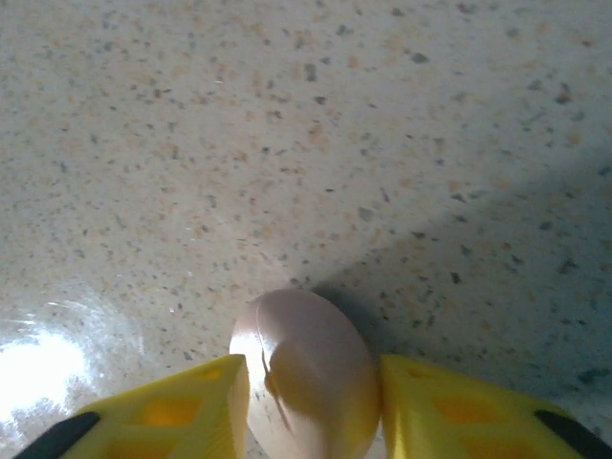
### Please report the distance between the fingertips and the pink case at (306, 373).
around 9 millimetres

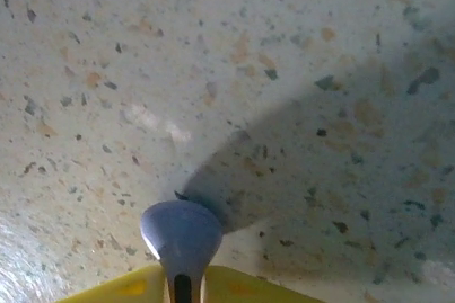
### Please report the distance between the fingertips and the lilac earbud at (180, 238).
around 16 millimetres

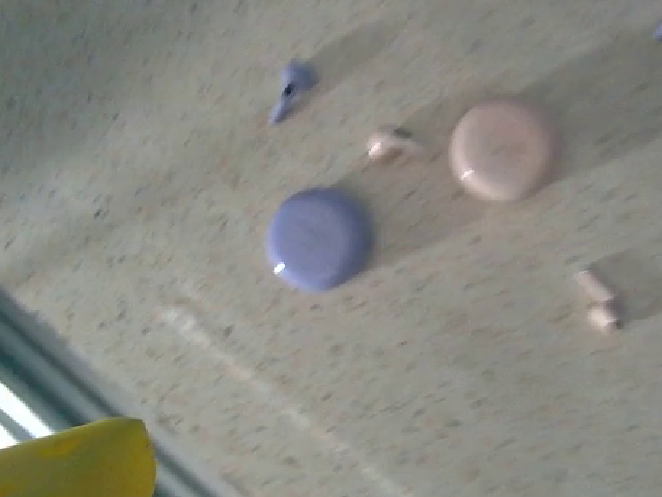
### Please report the distance between the fingertips and the pink case at (501, 149).
around 182 millimetres

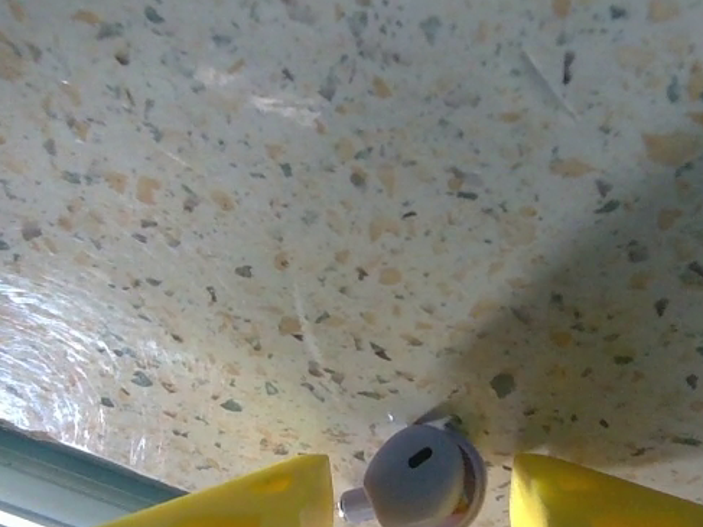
### Please report the distance between the fingertips and the lilac earbud.
around 11 millimetres

